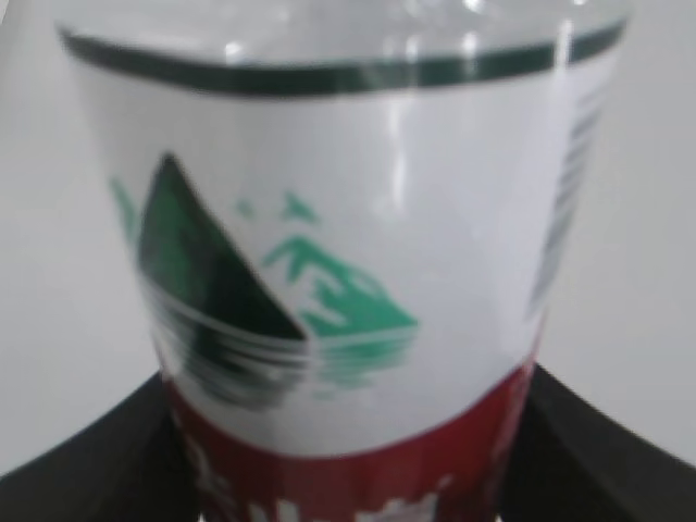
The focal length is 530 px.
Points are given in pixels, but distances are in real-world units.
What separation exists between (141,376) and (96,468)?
0.937 ft

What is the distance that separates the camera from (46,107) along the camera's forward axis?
1.309ft

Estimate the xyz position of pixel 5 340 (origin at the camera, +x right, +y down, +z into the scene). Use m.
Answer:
(-0.222, 0.064, 0.348)

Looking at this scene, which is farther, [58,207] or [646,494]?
[58,207]

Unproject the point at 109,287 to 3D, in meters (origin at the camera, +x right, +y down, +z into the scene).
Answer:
(-0.158, 0.030, 0.353)

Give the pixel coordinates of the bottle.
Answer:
(348, 249)

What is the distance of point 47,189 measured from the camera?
0.378 meters

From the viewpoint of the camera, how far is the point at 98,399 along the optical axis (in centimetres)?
33.1

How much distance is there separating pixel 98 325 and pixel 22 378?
5.6 cm

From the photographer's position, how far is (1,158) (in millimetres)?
389

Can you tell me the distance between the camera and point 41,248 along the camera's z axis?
14.37 inches

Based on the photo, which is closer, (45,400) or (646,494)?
(646,494)

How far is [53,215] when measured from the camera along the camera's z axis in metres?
0.372

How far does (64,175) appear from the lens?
0.381 m

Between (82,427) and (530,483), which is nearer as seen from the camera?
(530,483)

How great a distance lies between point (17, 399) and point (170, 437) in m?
0.315

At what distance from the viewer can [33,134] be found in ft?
1.289

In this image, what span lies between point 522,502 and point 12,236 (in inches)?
15.11
